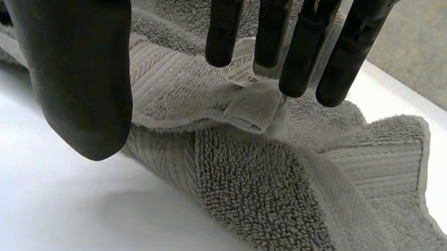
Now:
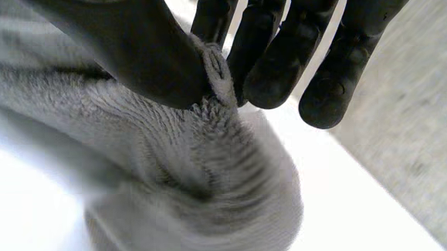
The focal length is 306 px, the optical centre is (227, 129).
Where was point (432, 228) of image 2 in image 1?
out of view
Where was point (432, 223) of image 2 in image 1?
out of view
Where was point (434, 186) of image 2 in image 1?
out of view
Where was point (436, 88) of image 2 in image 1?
out of view
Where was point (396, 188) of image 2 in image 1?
out of view
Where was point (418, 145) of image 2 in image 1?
out of view
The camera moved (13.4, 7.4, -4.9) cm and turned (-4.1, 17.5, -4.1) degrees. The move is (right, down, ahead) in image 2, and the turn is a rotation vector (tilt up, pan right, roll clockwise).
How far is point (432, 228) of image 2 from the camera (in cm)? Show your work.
In image 1: out of view, so can't triangulate
Depth ≈ 54.0 cm
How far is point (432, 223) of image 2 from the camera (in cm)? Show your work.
In image 1: out of view, so can't triangulate
Depth ≈ 54.0 cm
